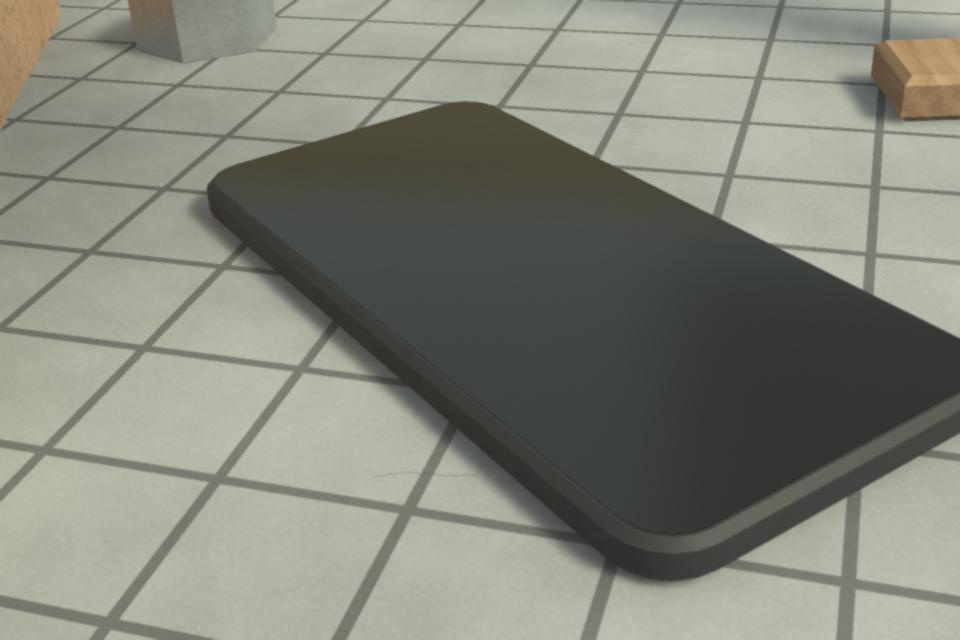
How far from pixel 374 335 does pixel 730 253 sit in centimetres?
7.0

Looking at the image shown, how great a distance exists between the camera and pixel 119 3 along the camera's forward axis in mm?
426

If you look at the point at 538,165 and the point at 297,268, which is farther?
the point at 538,165

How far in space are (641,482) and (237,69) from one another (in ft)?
0.755

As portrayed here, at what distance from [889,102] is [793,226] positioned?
77 mm

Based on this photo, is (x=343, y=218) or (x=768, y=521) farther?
(x=343, y=218)

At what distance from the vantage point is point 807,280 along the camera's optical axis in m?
0.222

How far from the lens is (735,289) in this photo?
0.725ft

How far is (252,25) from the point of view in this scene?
1.214 feet

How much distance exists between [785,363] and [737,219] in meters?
0.069

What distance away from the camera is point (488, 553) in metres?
0.176

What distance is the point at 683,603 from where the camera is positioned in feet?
0.545

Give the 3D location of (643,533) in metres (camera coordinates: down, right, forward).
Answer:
(0.029, 0.022, 0.167)

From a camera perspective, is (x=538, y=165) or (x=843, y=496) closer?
(x=843, y=496)

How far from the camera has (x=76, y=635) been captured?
0.167m

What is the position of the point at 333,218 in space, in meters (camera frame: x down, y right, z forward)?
(-0.021, -0.031, 0.254)

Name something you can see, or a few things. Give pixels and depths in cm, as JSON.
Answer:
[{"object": "phone", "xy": [599, 331], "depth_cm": 21.1}]

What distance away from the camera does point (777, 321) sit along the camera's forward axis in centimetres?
21.1
